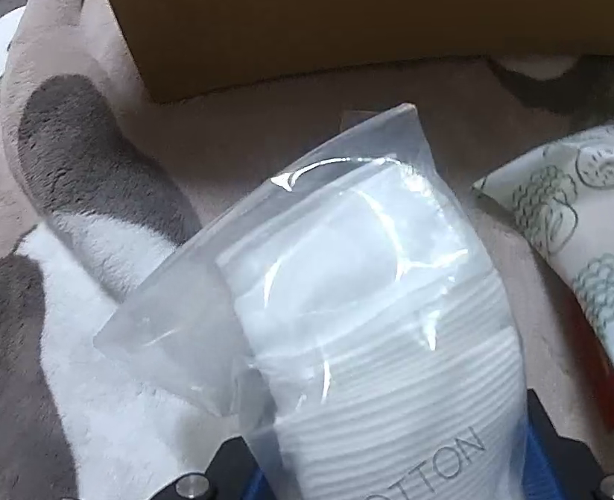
Any idea how far pixel (x=390, y=151) is from pixel (x=395, y=265)?
[A] 16 mm
[B] 8 mm
[C] 68 mm
[D] 33 mm
D
Tell me if pixel (x=390, y=151) is nearer to the camera than 200 mm.
[A] Yes
[B] No
A
Does the gap between the lens and pixel (x=395, y=265) exceed 210 mm?
[A] Yes
[B] No
B
Nearer to camera: pixel (x=393, y=263), or pixel (x=115, y=280)?
[A] pixel (x=115, y=280)
[B] pixel (x=393, y=263)
B
What's the range from the camera to pixel (x=396, y=187)?
[A] 11 mm
[B] 49 mm
[C] 107 mm
[D] 23 mm
C
What's the camera depth reading for pixel (x=565, y=195)?
[A] 126 mm
[B] 76 mm
A
Judge whether pixel (x=188, y=76) lies more than 200 mm away from the camera.
[A] No
[B] Yes
A
